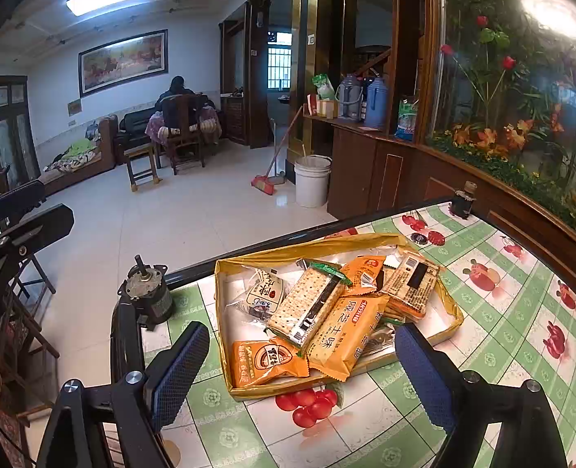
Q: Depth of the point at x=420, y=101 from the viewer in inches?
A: The depth is 46.0 inches.
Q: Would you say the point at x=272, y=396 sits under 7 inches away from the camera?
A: No
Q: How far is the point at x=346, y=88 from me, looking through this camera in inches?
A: I'd say 58.5 inches.
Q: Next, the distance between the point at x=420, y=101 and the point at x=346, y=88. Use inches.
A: My estimate is 20.9 inches.
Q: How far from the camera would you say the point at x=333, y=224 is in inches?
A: 18.9 inches or so.
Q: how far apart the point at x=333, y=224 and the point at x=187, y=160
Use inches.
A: ~128.2 inches
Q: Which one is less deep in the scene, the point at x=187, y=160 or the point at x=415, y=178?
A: The point at x=415, y=178.
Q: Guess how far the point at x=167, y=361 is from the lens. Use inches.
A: About 3.0 inches.
